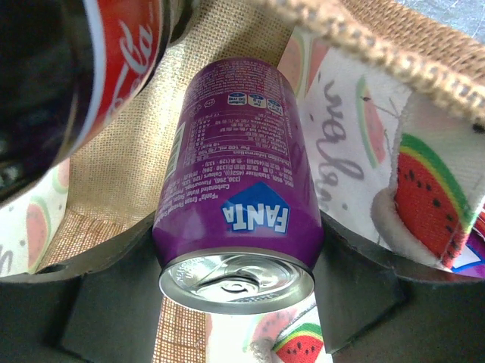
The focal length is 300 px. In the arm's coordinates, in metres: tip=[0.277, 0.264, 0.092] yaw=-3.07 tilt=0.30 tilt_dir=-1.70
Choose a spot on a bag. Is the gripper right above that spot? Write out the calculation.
Bag: at (117, 172)
Spot straight below the gripper: (238, 215)
Offset right in the image ≈ -0.086 m
Offset up in the image ≈ -0.018 m, after correcting for the viewing angle (in raw pixels, the point is above the landing spot)
Image right, in the arm's axes = (cos(yaw), sin(yaw)) = (cos(-3.07), sin(-3.07)) = (-0.997, -0.072)
Image up, in the arm's axes = (-sin(yaw), cos(yaw)) = (0.072, -0.997)
Move = offset right × image right + offset up × image up = -0.086 × (-0.997, -0.072) + (-0.018) × (0.072, -0.997) = (0.084, 0.024) m
Goal = tip + move = (0.277, 0.264) + (0.084, 0.024) = (0.361, 0.288) m
Distance to move = √(0.084² + 0.024²) = 0.087 m
Lined up (within 0.02 m)? 0.087 ≥ 0.02, so no
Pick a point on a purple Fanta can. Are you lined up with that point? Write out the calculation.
Purple Fanta can: at (238, 232)
Spot straight below the gripper: (238, 215)
Offset right in the image ≈ -0.003 m
Offset up in the image ≈ 0.033 m, after correcting for the viewing angle (in raw pixels, the point is below the landing spot)
Image right, in the arm's axes = (cos(yaw), sin(yaw)) = (cos(-3.07), sin(-3.07)) = (-0.997, -0.072)
Image up, in the arm's axes = (-sin(yaw), cos(yaw)) = (0.072, -0.997)
Move = offset right × image right + offset up × image up = -0.003 × (-0.997, -0.072) + 0.033 × (0.072, -0.997) = (0.005, -0.033) m
Goal = tip + move = (0.277, 0.264) + (0.005, -0.033) = (0.282, 0.231) m
Distance to move = √(0.005² + (-0.033)²) = 0.033 m
Lined up (within 0.02 m)? 0.033 ≥ 0.02, so no
